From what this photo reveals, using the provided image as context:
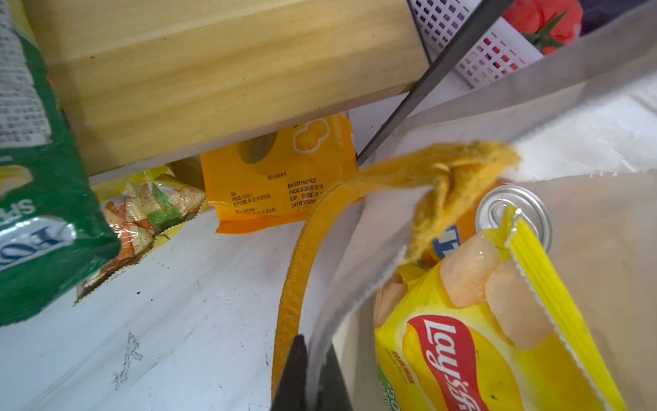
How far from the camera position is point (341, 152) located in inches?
9.01

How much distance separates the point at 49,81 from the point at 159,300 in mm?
220

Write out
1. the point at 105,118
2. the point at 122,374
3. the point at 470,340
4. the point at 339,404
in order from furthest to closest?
the point at 122,374
the point at 470,340
the point at 105,118
the point at 339,404

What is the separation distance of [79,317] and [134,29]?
27.4 centimetres

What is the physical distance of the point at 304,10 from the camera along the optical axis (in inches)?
5.13

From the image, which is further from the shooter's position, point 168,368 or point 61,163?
point 168,368

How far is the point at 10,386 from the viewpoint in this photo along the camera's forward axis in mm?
255

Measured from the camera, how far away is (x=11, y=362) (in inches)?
10.09

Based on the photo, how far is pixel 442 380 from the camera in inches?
5.99

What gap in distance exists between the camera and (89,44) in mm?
118

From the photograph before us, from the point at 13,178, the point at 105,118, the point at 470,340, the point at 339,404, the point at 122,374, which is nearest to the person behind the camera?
the point at 339,404

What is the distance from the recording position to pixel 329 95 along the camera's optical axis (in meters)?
0.129

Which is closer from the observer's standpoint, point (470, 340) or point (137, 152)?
point (137, 152)

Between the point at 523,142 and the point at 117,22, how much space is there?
0.549 feet

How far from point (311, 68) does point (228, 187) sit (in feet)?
0.405

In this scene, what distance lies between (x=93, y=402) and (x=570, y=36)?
54.4 cm

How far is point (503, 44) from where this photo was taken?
22.8 cm

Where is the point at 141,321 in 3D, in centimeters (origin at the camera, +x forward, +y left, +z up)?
(27.1, 18.3, -10.5)

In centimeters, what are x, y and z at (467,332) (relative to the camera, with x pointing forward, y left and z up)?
(14.3, -6.6, -5.7)

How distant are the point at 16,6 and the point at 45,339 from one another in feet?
0.944

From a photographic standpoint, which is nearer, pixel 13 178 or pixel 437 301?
pixel 13 178

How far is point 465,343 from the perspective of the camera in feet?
0.472

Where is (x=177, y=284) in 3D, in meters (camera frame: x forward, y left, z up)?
(0.278, 0.152, -0.073)
